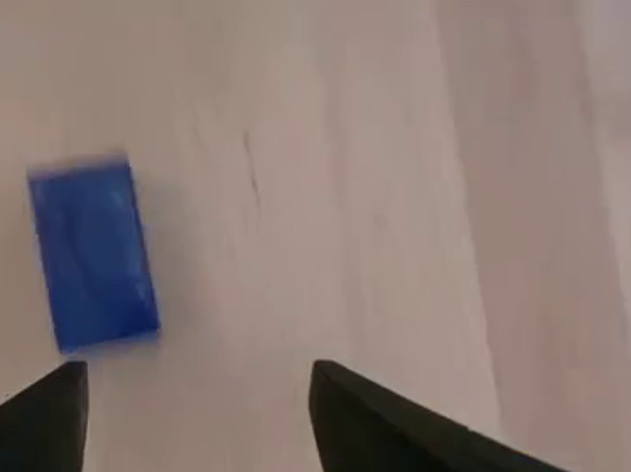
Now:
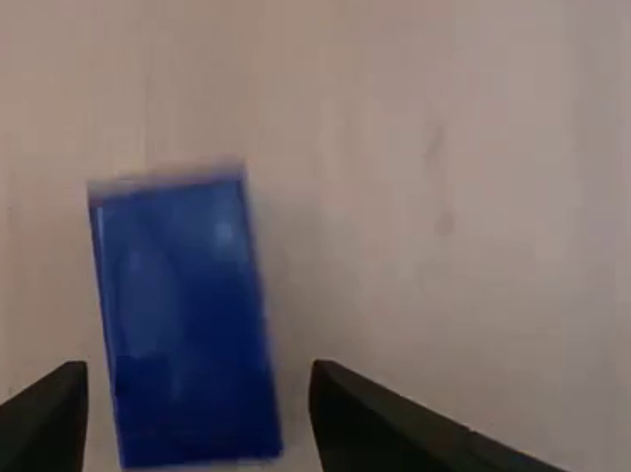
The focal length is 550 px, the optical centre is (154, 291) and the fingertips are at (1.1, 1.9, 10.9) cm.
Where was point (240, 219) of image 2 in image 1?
[131, 201]
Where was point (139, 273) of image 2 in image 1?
[69, 247]
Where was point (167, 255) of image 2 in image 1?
[87, 230]
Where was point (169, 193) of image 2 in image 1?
[83, 176]
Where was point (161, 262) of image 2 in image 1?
[83, 236]
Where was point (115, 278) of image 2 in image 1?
[54, 251]
